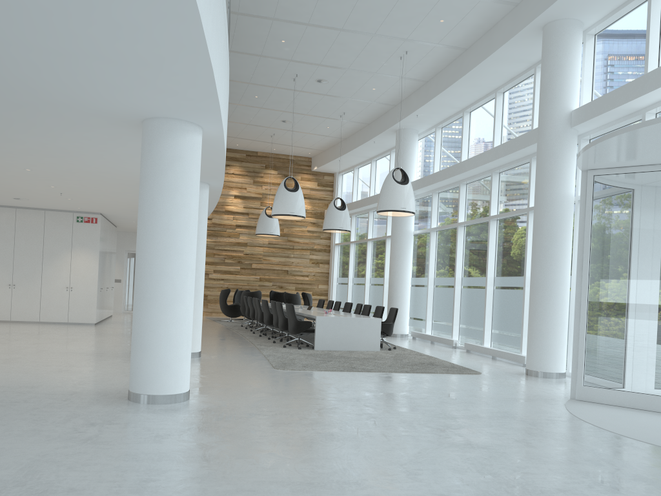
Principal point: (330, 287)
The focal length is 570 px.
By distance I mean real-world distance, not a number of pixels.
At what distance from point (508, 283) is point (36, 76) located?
399 inches

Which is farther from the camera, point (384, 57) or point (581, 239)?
point (384, 57)

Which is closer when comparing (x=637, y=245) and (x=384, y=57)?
(x=637, y=245)

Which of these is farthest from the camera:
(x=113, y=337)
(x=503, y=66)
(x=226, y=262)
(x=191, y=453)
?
(x=226, y=262)

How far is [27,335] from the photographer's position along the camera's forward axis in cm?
1235

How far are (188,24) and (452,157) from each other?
41.4 feet

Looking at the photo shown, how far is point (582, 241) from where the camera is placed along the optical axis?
7808 millimetres

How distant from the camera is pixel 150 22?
3.91 m

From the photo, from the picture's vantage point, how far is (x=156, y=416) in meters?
5.63

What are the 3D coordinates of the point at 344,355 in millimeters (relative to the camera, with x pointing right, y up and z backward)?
(279, -1362, -11494)

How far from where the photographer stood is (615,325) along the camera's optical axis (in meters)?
7.52

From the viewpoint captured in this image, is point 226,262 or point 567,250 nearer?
point 567,250

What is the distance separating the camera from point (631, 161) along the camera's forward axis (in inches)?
283

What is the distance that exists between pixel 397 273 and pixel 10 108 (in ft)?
39.7

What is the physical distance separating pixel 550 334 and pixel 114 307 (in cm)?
1690

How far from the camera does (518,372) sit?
34.0ft

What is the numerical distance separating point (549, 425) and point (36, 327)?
12.8 metres

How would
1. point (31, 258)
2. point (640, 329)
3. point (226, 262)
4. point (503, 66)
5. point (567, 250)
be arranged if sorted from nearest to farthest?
point (640, 329), point (567, 250), point (503, 66), point (31, 258), point (226, 262)

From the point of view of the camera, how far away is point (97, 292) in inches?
626

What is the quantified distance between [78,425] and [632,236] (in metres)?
6.87

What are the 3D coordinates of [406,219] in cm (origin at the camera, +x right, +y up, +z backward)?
(223, 201, -1684)

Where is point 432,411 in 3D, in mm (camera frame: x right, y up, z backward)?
(1168, -1417, -6576)

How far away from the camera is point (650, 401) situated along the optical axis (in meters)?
7.21
